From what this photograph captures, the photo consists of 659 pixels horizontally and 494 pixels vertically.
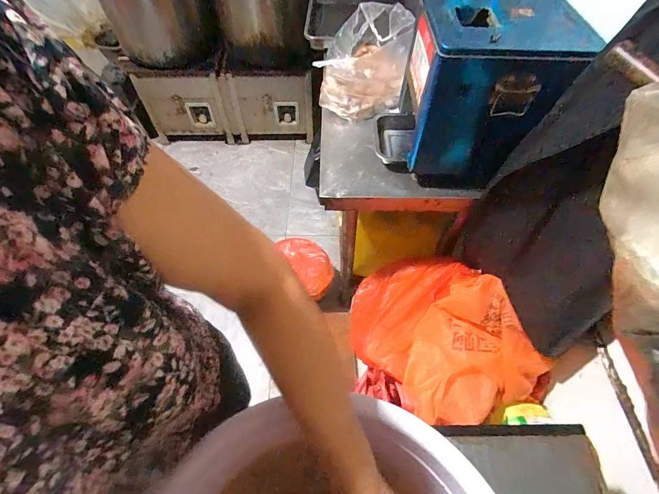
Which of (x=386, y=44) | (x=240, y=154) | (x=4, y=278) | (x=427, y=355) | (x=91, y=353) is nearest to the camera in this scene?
(x=4, y=278)

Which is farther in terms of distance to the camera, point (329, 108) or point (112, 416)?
point (329, 108)

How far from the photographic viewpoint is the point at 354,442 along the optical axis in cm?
32.2

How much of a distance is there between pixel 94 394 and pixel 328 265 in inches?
48.70

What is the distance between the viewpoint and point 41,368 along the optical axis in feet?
0.583

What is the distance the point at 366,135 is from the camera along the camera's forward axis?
960mm

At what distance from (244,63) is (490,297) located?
1.910 m

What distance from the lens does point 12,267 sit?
163mm

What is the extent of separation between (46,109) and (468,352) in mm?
904

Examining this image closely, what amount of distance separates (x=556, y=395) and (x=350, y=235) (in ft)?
2.300

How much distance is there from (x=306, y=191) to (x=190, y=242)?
5.634 feet

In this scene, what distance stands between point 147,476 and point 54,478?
115 mm

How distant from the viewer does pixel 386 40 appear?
1.071 m

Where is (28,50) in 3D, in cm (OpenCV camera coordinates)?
(-14.5, -9.5, 16.0)

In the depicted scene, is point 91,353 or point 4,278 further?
point 91,353

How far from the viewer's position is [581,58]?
23.57 inches

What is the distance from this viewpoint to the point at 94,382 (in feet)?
0.666

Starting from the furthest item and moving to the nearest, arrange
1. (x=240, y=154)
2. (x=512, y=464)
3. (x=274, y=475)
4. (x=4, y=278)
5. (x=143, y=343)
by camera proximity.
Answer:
(x=240, y=154) → (x=512, y=464) → (x=274, y=475) → (x=143, y=343) → (x=4, y=278)

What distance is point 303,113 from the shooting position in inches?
82.89

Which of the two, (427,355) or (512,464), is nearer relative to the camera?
(512,464)

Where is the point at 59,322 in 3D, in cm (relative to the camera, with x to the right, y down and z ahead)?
(-14.5, 4.1, 17.9)

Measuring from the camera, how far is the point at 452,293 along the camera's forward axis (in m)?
0.939

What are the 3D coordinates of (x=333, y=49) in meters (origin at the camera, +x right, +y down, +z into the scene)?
(0.016, -0.700, 1.180)
